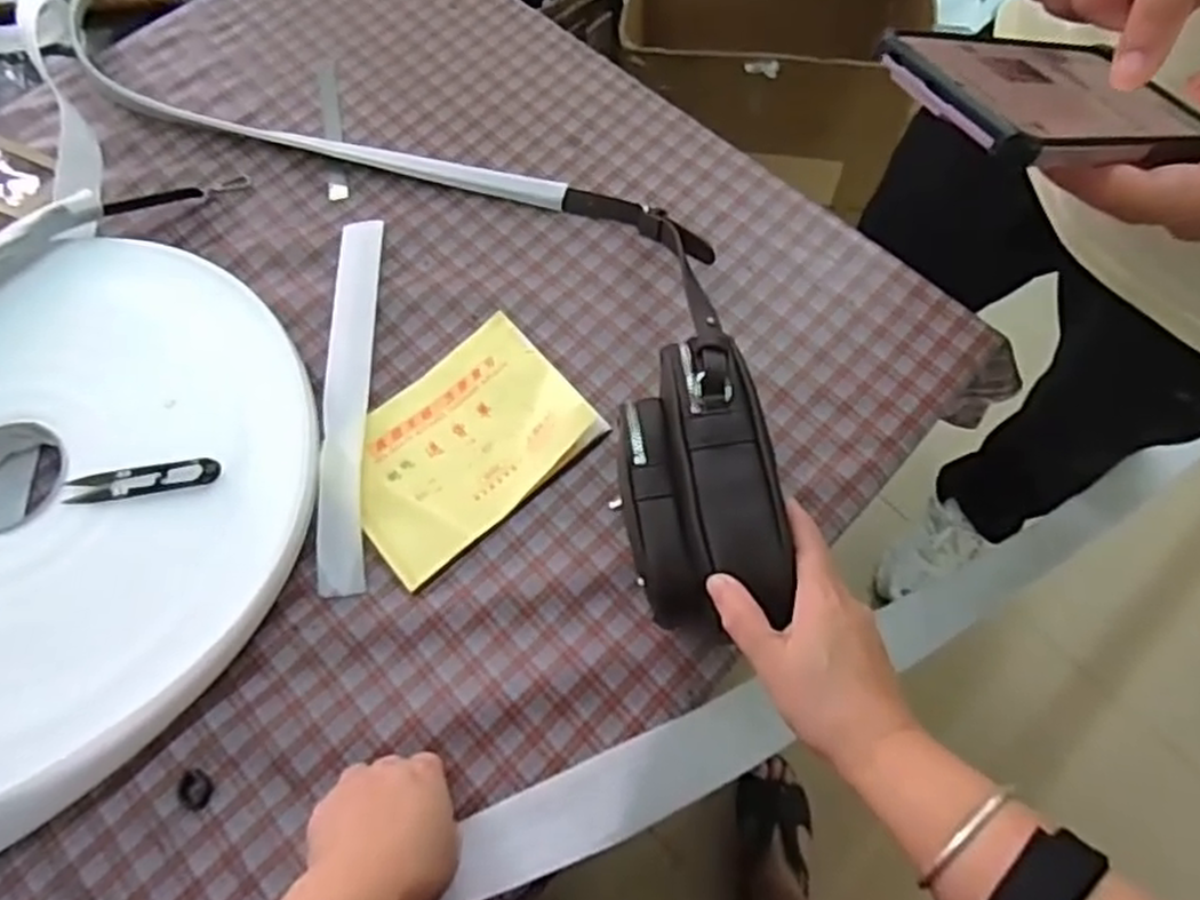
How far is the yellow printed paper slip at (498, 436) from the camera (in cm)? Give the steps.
Edges: (364, 535), (562, 374)
Actual size ≈ 18.4 cm
Size in the image = √((562 - 364)² + (535 - 374)²) = 255 px
Focal length ≈ 830 px
Distance = focal length · actual size / size in the image = 830 · 18.4 / 255 = 59.9 cm
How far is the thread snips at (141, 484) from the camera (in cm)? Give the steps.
Edges: (63, 494), (221, 469)
Actual size ≈ 10.7 cm
Size in the image = √((221 - 63)² + (494 - 469)²) = 160 px
Distance = focal length · actual size / size in the image = 830 · 10.7 / 160 = 55.5 cm
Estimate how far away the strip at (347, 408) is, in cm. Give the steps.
Edges: (358, 222), (337, 598)
Actual size ≈ 28.0 cm
Size in the image = √((358 - 337)² + (598 - 222)²) = 377 px
Distance = focal length · actual size / size in the image = 830 · 28.0 / 377 = 61.6 cm
